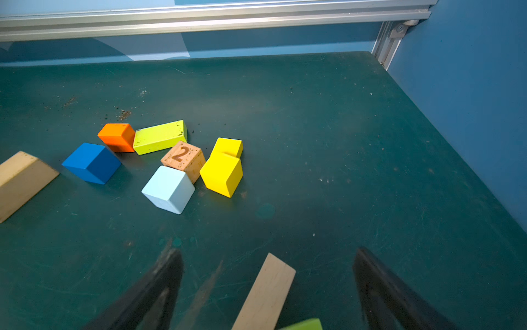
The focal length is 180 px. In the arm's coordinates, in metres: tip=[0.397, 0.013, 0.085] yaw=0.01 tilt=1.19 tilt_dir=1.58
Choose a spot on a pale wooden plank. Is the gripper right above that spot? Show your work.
Pale wooden plank: pixel (265, 291)
Where the gripper would land: (265, 284)
Offset right in the picture ≈ 0.000 m
Offset up in the picture ≈ -0.004 m
Picture right, in the arm's axes = (cos(yaw), sin(yaw)) = (cos(0.01), sin(0.01)) = (1.000, 0.010)
Picture up, in the arm's axes = (-sin(yaw), cos(yaw)) = (-0.010, 1.000)
Move = offset right × picture right + offset up × picture up = 0.000 × (1.000, 0.010) + (-0.004) × (-0.010, 1.000) = (0.000, -0.004) m
New position = tip + move = (0.397, 0.013) + (0.000, -0.004) = (0.397, 0.009) m
Distance to move = √(0.000² + (-0.004)²) = 0.004 m
Lined up (within 0.02 m)? 0.004 < 0.02, so yes
